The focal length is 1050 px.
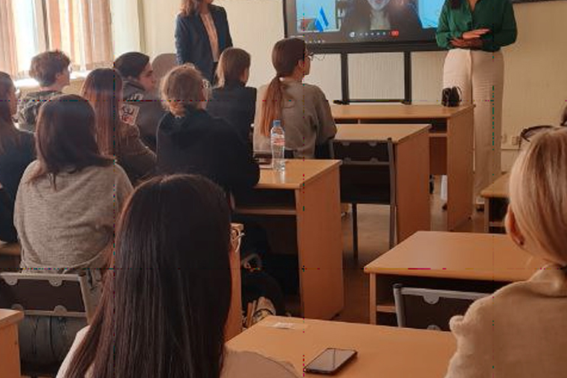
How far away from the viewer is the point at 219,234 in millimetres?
1590

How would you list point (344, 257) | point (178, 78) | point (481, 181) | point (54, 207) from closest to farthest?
point (54, 207) → point (178, 78) → point (344, 257) → point (481, 181)

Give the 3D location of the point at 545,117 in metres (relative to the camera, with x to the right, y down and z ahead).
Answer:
(1.96, -0.53, 8.07)

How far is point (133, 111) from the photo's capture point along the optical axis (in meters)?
5.11

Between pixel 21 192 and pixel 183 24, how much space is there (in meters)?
3.70

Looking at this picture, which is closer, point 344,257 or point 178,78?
point 178,78

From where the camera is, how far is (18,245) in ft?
12.3

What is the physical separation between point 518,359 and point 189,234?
537 millimetres

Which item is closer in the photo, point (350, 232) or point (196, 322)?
point (196, 322)

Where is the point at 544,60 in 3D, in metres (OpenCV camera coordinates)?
(1.92, -0.95, 7.97)

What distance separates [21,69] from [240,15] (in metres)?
1.94

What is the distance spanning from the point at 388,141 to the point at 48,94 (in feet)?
5.72

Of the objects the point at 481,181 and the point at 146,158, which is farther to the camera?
the point at 481,181

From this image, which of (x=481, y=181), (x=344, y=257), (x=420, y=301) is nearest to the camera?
(x=420, y=301)

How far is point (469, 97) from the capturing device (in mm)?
7074

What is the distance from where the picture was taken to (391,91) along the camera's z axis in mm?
8385

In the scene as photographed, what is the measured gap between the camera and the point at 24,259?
3407 mm

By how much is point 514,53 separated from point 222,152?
14.7 ft

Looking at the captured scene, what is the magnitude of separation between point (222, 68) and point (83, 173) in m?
1.85

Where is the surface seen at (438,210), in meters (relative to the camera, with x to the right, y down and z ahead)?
(0.98, 0.14, 6.73)

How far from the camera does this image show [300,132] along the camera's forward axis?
522 cm

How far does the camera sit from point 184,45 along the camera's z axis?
6918 mm

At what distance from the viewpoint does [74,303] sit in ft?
10.2
